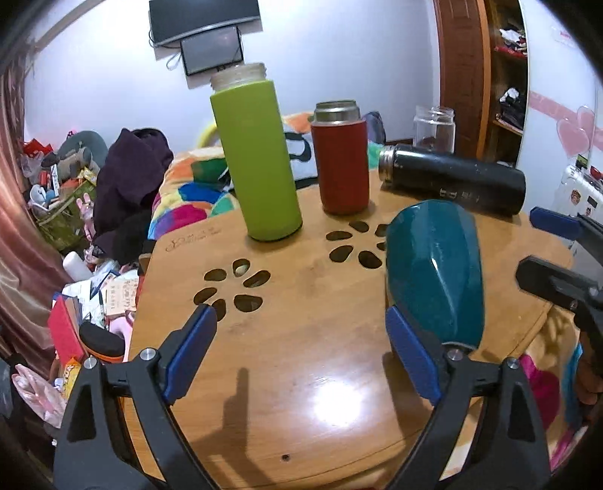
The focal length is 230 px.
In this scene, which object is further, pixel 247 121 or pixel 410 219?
pixel 247 121

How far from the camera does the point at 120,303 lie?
45.4cm

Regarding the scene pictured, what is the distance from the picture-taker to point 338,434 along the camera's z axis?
9.8 centimetres

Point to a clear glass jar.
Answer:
(433, 128)

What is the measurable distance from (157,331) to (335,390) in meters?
0.16

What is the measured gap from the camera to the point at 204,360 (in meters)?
0.15

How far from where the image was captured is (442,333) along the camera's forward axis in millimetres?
91

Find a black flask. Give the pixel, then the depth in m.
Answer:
[452, 181], 0.236 m

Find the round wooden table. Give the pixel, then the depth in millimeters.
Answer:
(302, 339), 155 millimeters

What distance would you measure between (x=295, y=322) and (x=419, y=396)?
10.4 centimetres

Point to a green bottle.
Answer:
(256, 162)

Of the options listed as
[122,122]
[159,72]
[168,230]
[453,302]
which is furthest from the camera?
[122,122]

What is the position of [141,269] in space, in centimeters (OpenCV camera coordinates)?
(-34.6, 5.5, 40.8)

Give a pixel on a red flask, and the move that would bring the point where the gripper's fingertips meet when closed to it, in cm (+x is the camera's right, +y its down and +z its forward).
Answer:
[341, 158], offset (4.0, -12.2, 9.4)

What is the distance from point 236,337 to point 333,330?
7.4 centimetres

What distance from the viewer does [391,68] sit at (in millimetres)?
1522

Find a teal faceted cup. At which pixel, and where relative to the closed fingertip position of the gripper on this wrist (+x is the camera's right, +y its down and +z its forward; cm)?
[433, 268], offset (6.8, -2.2, -2.5)

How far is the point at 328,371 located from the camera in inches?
5.23

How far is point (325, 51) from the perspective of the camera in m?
1.32

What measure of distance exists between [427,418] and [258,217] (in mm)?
227

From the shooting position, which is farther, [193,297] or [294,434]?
[193,297]

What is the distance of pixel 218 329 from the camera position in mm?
170

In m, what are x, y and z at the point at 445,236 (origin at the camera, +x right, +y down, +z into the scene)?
(0.080, -0.004, 0.112)
